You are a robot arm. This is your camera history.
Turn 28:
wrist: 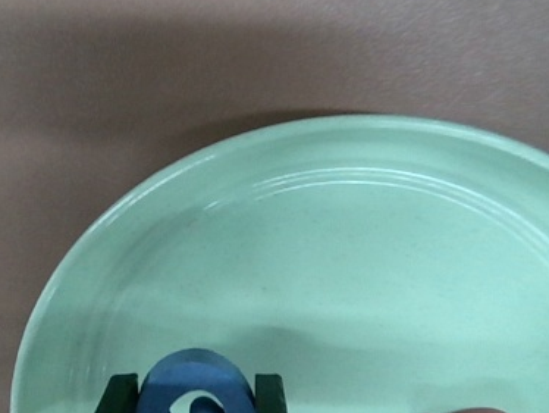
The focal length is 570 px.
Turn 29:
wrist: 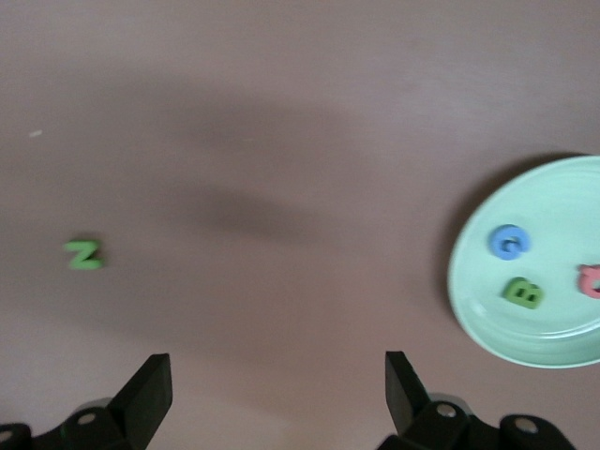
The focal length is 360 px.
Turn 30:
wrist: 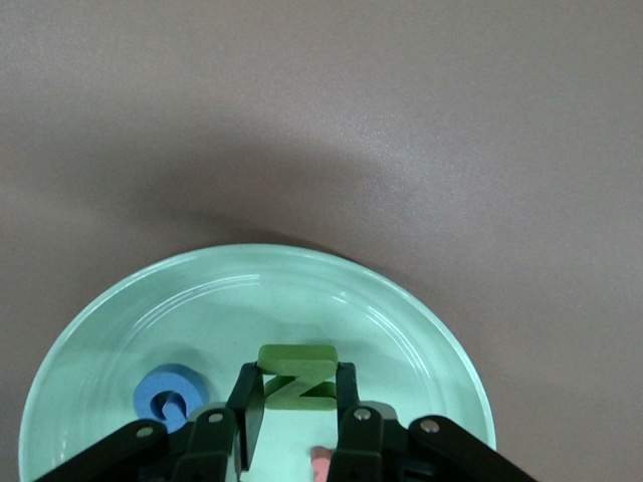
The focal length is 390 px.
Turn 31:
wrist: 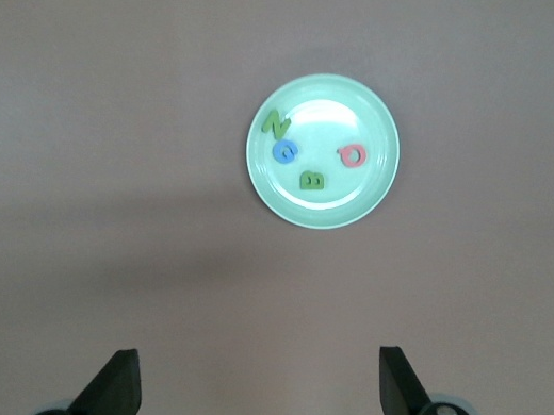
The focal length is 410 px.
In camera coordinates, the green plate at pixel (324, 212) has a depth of 56cm.
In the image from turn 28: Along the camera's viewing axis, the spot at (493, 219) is 16cm out.
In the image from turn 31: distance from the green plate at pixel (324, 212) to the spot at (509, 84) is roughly 30cm
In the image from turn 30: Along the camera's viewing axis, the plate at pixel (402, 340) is 17cm out.
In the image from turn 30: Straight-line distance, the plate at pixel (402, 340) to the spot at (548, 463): 10cm.
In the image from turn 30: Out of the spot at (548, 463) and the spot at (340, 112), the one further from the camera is the spot at (548, 463).
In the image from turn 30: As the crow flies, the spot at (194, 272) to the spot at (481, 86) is 14cm.
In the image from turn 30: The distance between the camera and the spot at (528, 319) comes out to 18cm.
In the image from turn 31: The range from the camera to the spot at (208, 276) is 58cm.
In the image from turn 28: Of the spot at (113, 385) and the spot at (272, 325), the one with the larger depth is the spot at (272, 325).
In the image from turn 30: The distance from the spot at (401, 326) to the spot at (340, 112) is 10cm.
